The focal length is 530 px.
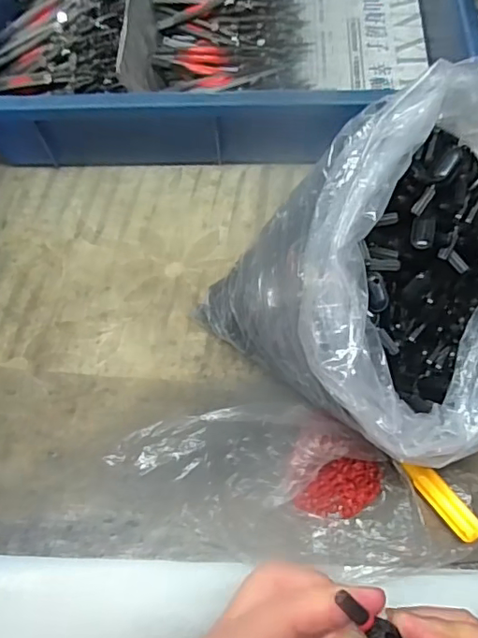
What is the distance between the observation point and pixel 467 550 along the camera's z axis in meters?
0.304

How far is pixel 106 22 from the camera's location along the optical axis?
1.622ft

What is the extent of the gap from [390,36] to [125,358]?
0.430 metres

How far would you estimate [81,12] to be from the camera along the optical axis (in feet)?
1.596

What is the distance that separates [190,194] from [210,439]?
0.252 metres

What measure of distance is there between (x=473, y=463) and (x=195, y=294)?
24.1 cm

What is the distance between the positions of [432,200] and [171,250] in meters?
0.220

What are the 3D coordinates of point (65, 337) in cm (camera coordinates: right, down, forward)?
(-13.4, 1.6, 42.0)

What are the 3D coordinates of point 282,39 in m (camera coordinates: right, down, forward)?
(0.039, -0.241, 0.502)

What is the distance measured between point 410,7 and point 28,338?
0.511 m

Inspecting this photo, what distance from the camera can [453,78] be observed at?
27.9 centimetres

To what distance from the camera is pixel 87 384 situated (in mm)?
398

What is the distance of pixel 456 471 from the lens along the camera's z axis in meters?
0.335

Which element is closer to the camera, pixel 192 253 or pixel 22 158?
pixel 192 253

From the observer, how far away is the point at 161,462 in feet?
0.996

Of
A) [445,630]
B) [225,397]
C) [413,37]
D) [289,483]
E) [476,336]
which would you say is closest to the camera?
[445,630]

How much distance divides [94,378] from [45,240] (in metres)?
0.143

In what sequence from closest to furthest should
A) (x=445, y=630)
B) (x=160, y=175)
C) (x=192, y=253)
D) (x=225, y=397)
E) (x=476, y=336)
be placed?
(x=445, y=630)
(x=476, y=336)
(x=225, y=397)
(x=192, y=253)
(x=160, y=175)

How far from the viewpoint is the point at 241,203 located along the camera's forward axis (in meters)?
0.480

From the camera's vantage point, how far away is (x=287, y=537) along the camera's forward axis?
1.041 feet

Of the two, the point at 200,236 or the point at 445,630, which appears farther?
the point at 200,236

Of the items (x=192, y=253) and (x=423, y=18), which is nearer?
(x=192, y=253)

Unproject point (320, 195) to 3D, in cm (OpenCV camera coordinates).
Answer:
(4.4, -6.4, 29.4)
